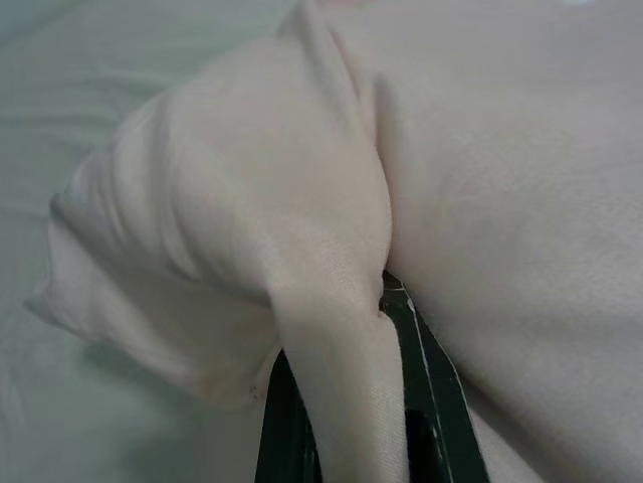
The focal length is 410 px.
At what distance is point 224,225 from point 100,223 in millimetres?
57

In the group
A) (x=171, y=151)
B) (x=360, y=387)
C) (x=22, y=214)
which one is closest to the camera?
(x=360, y=387)

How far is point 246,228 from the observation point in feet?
0.239

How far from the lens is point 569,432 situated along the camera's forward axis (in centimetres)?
6.7

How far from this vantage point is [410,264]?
0.092 meters

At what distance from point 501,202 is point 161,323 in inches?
4.15

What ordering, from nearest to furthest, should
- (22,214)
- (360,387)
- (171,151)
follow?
(360,387), (171,151), (22,214)

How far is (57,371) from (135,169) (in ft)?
1.041

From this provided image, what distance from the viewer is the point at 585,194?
83mm

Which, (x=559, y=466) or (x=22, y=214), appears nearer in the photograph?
(x=559, y=466)

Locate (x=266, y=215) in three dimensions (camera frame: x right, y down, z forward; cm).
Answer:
(-1.1, -0.4, 7.5)

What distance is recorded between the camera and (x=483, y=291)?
81 millimetres

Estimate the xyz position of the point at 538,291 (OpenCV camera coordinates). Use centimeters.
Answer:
(4.0, 1.0, 7.6)

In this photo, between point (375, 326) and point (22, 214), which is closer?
point (375, 326)

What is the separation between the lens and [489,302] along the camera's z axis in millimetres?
80

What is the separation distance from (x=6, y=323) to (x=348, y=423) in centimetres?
42.2

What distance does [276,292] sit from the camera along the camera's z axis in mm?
65

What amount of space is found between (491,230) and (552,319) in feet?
0.069

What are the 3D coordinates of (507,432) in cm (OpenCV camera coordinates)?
(3.3, 3.5, 7.4)

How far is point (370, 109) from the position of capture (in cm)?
10.7

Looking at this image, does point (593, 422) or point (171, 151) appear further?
point (171, 151)

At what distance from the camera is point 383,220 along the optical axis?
3.40 inches

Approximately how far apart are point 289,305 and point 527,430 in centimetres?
4.8
